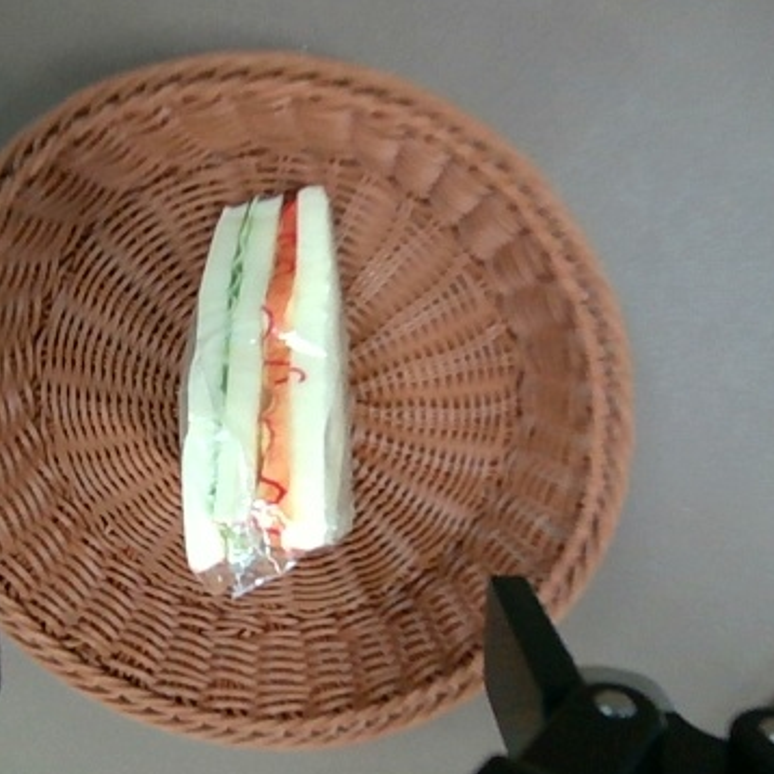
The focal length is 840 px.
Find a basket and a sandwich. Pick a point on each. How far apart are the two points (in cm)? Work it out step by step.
Basket: at (42, 219), depth ≈ 34.4 cm
Sandwich: at (269, 381), depth ≈ 29.6 cm
Offset across the image ≈ 11.6 cm
Depth offset = 34.4 - 29.6 = 4.8 cm
Total distance = sqrt(offset across the image^2 + depth offset^2) = sqrt(11.6^2 + 4.8^2) = 12.6 cm
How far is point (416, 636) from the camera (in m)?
0.38
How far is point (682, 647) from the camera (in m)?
0.41
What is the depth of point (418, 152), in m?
0.32
